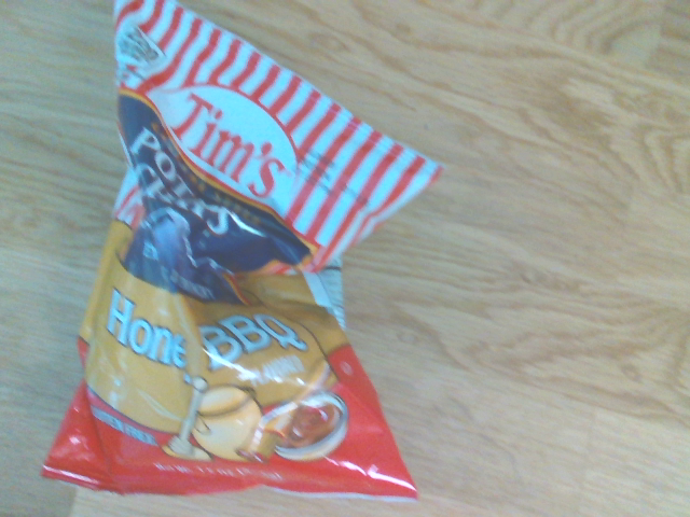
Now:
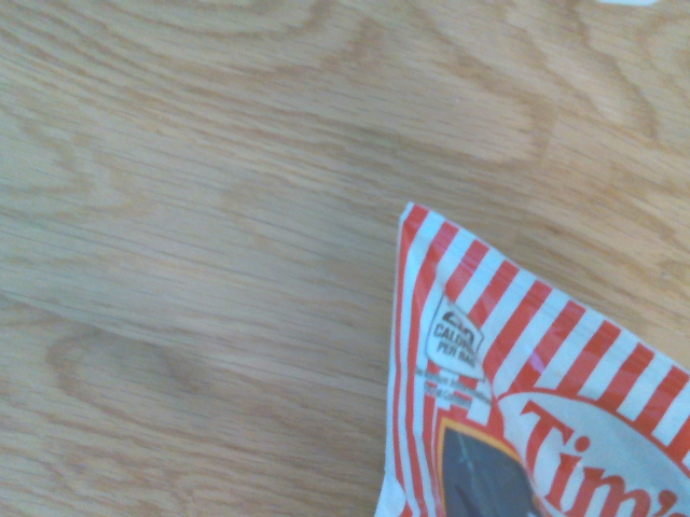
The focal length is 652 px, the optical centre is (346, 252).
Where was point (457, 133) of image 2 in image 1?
out of view
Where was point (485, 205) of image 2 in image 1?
out of view
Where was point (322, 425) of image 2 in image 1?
[73, 148]
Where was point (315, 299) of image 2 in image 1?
[63, 66]
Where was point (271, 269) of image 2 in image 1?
[31, 47]
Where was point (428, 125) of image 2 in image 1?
out of view
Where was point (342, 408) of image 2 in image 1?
[86, 136]
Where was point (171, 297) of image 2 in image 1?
out of view
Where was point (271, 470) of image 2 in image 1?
[38, 176]
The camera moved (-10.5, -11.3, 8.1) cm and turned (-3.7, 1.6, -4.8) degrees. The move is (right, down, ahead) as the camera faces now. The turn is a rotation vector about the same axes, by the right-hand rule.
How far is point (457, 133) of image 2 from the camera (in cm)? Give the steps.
Match in image 1: out of view, so can't triangulate
Depth ≈ 18.0 cm
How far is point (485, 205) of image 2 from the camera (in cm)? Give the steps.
Match in image 1: out of view, so can't triangulate
Depth ≈ 18.1 cm
